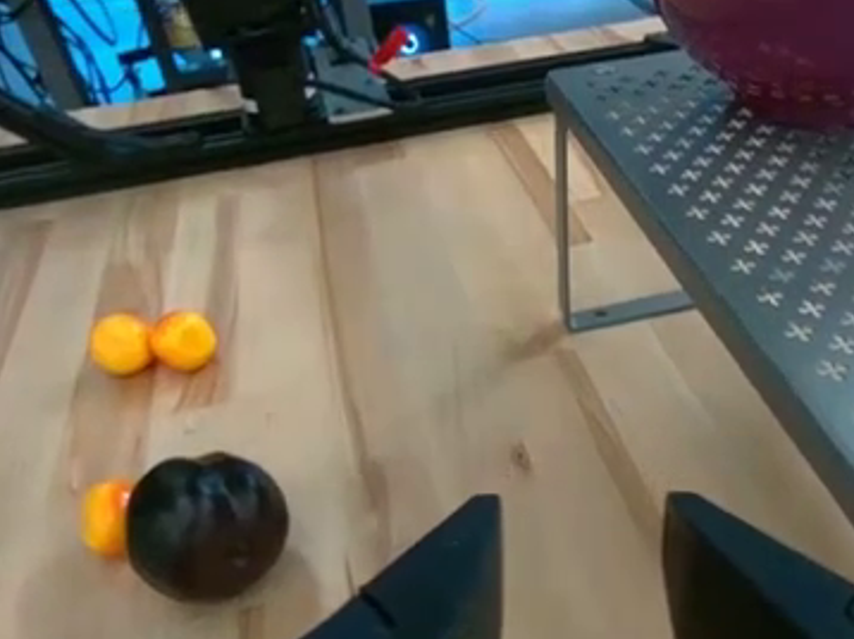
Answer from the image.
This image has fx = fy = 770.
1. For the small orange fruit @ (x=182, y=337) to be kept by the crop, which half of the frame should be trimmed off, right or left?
right
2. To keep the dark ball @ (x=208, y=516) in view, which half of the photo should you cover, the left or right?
right
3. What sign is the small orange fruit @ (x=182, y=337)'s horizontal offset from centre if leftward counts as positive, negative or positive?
positive
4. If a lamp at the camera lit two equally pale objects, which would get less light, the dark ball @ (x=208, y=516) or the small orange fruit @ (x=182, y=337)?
the small orange fruit
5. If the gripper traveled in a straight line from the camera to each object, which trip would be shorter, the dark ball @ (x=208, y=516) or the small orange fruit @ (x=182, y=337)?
the dark ball
